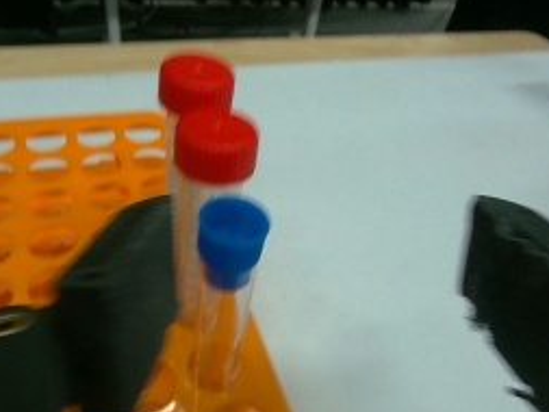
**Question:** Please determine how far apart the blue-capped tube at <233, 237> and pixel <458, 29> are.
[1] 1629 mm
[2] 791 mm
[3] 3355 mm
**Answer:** 1

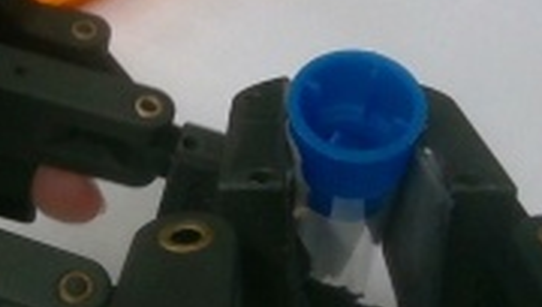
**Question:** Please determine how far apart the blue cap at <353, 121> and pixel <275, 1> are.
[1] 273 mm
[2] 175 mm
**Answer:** 1

